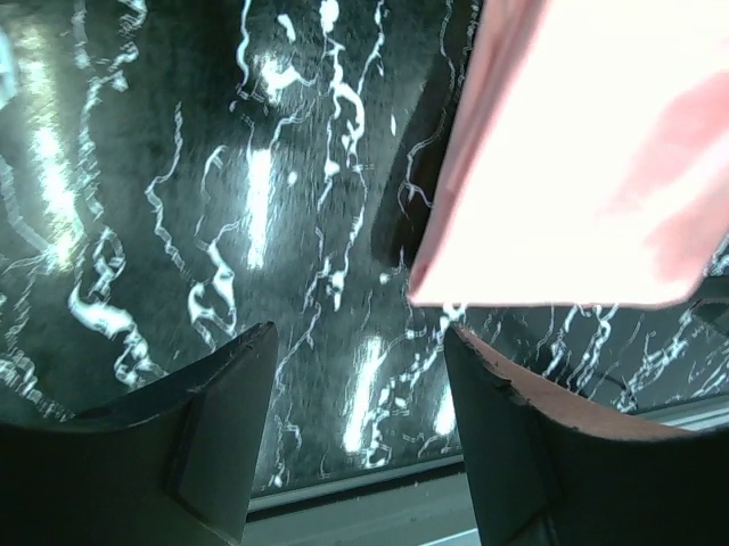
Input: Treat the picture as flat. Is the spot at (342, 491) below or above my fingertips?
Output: below
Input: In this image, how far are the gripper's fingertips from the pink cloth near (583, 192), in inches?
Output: about 7 inches
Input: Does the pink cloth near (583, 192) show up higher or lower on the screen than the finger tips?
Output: higher
